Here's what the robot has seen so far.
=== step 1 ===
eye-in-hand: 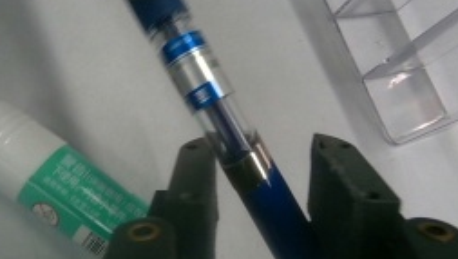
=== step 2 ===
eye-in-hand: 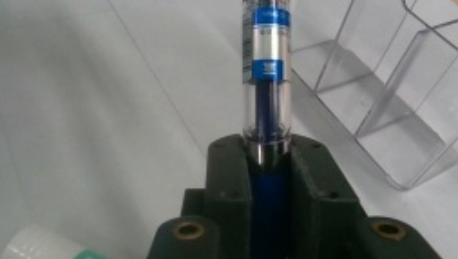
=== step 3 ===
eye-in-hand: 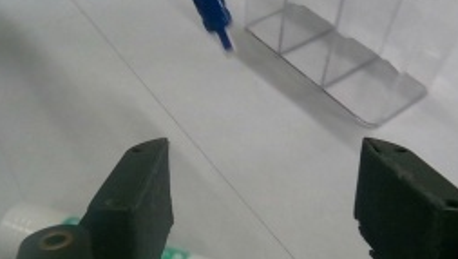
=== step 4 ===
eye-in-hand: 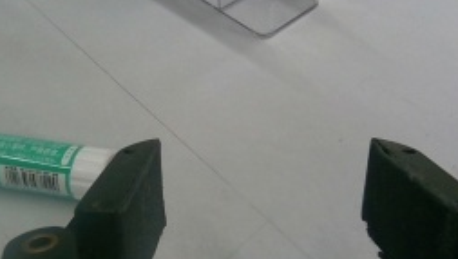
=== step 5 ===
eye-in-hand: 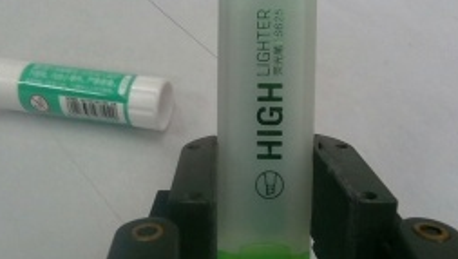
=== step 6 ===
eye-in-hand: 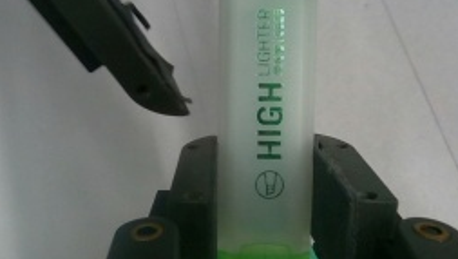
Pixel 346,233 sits 7.4cm from the camera.
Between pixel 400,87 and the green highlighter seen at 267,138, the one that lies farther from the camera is pixel 400,87.
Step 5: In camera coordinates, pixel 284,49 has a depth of 8.0cm.
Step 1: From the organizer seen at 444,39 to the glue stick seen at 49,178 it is 17.3cm.
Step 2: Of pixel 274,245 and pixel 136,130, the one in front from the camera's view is pixel 274,245.
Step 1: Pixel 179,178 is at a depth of 8.2cm.
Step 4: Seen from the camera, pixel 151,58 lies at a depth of 24.7cm.
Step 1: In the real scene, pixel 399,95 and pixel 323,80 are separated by 5.3cm, point to point.
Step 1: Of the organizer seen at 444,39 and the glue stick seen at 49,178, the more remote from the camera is the organizer.
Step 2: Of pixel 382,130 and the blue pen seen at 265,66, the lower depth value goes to the blue pen seen at 265,66.
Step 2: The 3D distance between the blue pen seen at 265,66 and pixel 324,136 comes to 15.8cm.
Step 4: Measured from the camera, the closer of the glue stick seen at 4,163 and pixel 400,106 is the glue stick seen at 4,163.
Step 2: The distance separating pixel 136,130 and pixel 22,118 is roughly 6.2cm.
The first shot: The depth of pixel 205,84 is 8.1cm.
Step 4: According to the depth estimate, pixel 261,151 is 20.1cm from the camera.
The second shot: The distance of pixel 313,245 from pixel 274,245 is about 1.5cm.
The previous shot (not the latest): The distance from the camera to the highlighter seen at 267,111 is 8.0cm.
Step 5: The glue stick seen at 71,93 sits 18.3cm from the camera.
